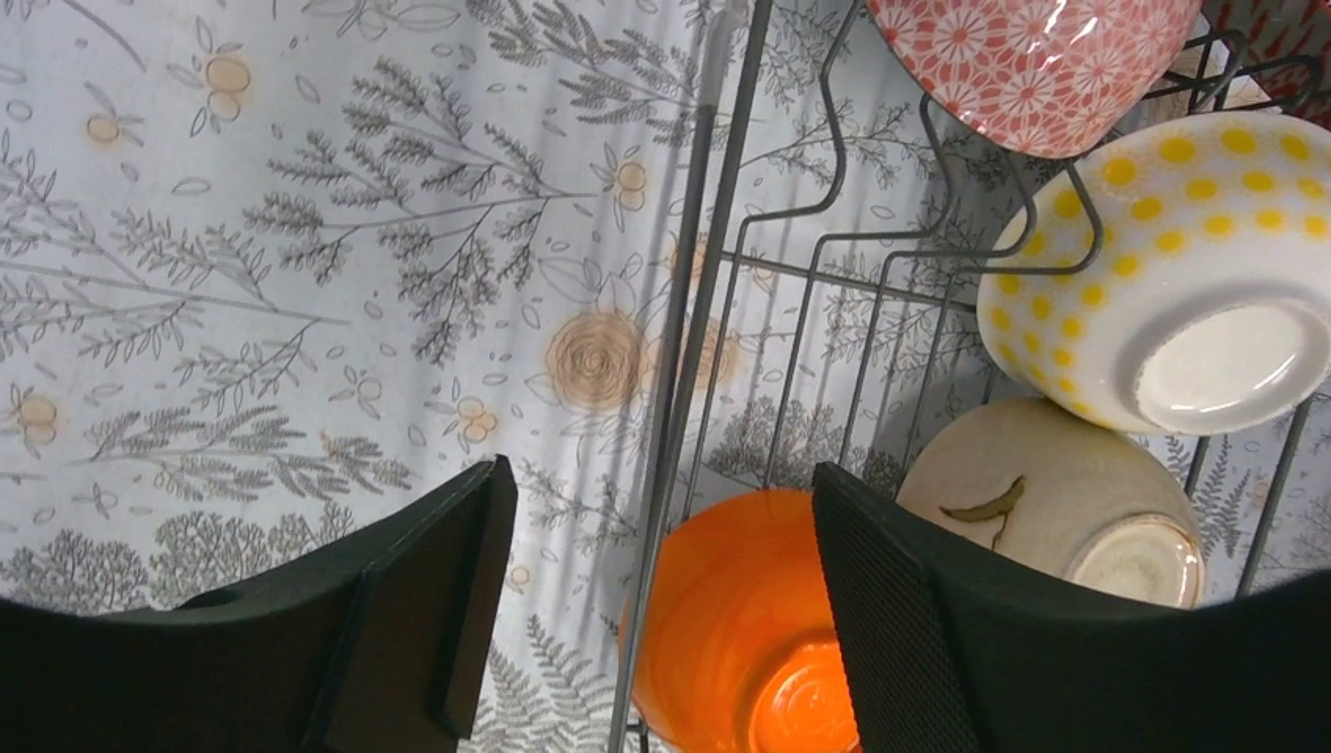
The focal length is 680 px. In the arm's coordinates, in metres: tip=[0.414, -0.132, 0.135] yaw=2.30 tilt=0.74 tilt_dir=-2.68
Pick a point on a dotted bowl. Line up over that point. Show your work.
Dotted bowl: at (1171, 341)
Going straight down, the gripper lands at: (590, 382)
Error right in the image ≈ 0.164 m
Error up in the image ≈ 0.023 m
Image right, in the arm's axes = (cos(yaw), sin(yaw)) = (cos(2.30), sin(2.30)) = (-0.666, 0.746)
Image up, in the arm's axes = (-sin(yaw), cos(yaw)) = (-0.746, -0.666)
Move = error right × image right + error up × image up = 0.164 × (-0.666, 0.746) + 0.023 × (-0.746, -0.666) = (-0.126, 0.107) m
New position = tip + move = (0.414, -0.132) + (-0.126, 0.107) = (0.288, -0.025) m
Distance to move = √((-0.126)² + 0.107²) = 0.165 m
Lined up to begin with (within 0.02 m)? 0.165 ≥ 0.02, so no
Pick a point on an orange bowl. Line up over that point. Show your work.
Orange bowl: at (741, 691)
Going straight down, the gripper lands at: (590, 382)
Error right in the image ≈ 0.038 m
Error up in the image ≈ -0.091 m
Image right, in the arm's axes = (cos(yaw), sin(yaw)) = (cos(2.30), sin(2.30)) = (-0.666, 0.746)
Image up, in the arm's axes = (-sin(yaw), cos(yaw)) = (-0.746, -0.666)
Move = error right × image right + error up × image up = 0.038 × (-0.666, 0.746) + (-0.091) × (-0.746, -0.666) = (0.043, 0.089) m
New position = tip + move = (0.414, -0.132) + (0.043, 0.089) = (0.457, -0.043) m
Distance to move = √(0.043² + 0.089²) = 0.099 m
Lined up to begin with (within 0.02 m)? 0.099 ≥ 0.02, so no
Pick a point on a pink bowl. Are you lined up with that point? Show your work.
Pink bowl: at (1038, 66)
Going straight down, the gripper lands at: (590, 382)
Error right in the image ≈ 0.114 m
Error up in the image ≈ 0.101 m
Image right, in the arm's axes = (cos(yaw), sin(yaw)) = (cos(2.30), sin(2.30)) = (-0.666, 0.746)
Image up, in the arm's axes = (-sin(yaw), cos(yaw)) = (-0.746, -0.666)
Move = error right × image right + error up × image up = 0.114 × (-0.666, 0.746) + 0.101 × (-0.746, -0.666) = (-0.151, 0.018) m
New position = tip + move = (0.414, -0.132) + (-0.151, 0.018) = (0.263, -0.114) m
Distance to move = √((-0.151)² + 0.018²) = 0.152 m
Lined up (within 0.02 m)? 0.152 ≥ 0.02, so no
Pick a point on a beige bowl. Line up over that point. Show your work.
Beige bowl: at (1028, 479)
Going straight down, the gripper lands at: (590, 382)
Error right in the image ≈ 0.150 m
Error up in the image ≈ -0.031 m
Image right, in the arm's axes = (cos(yaw), sin(yaw)) = (cos(2.30), sin(2.30)) = (-0.666, 0.746)
Image up, in the arm's axes = (-sin(yaw), cos(yaw)) = (-0.746, -0.666)
Move = error right × image right + error up × image up = 0.150 × (-0.666, 0.746) + (-0.031) × (-0.746, -0.666) = (-0.077, 0.133) m
New position = tip + move = (0.414, -0.132) + (-0.077, 0.133) = (0.337, 0.001) m
Distance to move = √((-0.077)² + 0.133²) = 0.154 m
Lined up to begin with (within 0.02 m)? 0.154 ≥ 0.02, so no
